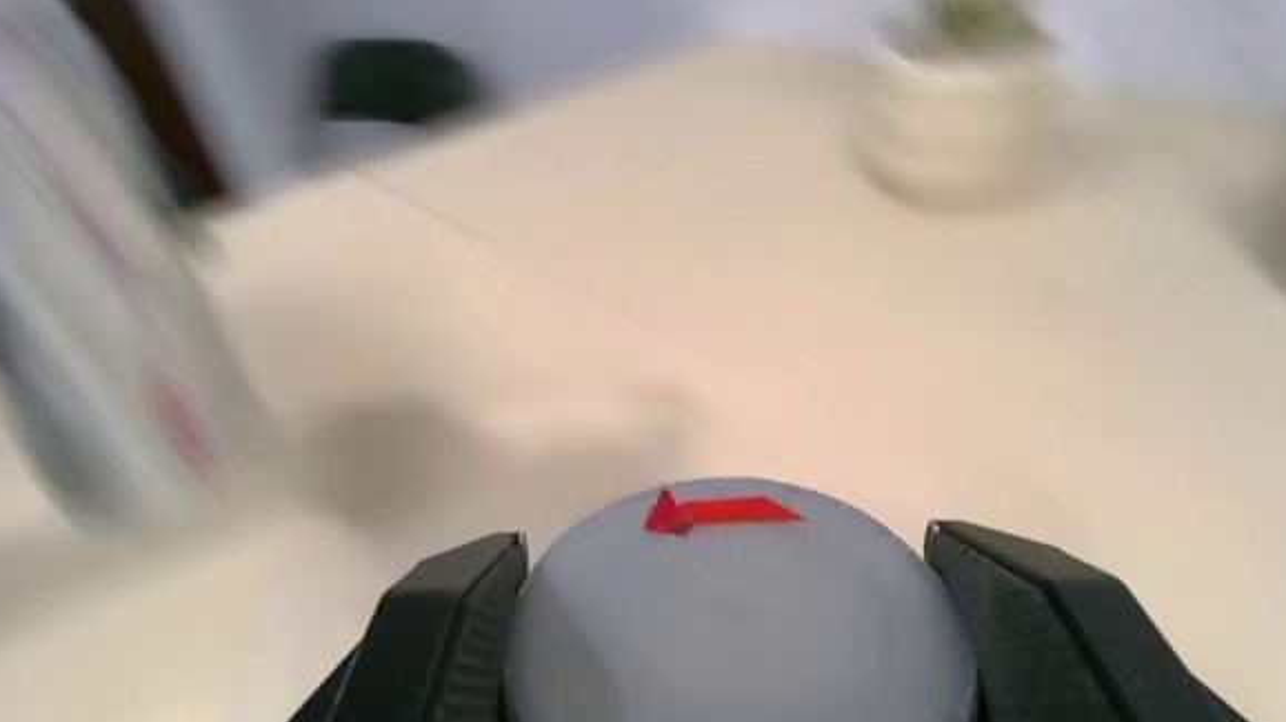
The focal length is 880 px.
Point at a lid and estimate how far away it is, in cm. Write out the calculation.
Location: (738, 703)
Opposite edges: (507, 688), (973, 688)
Size in the image = 973 - 507 = 466 px
Physical size ≈ 4.4 cm
Depth = focal length × physical size / size in the image = 880 × 4.4 / 466 = 8.3 cm
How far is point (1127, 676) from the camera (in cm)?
6.4
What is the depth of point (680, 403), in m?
0.368
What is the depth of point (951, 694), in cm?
8.1
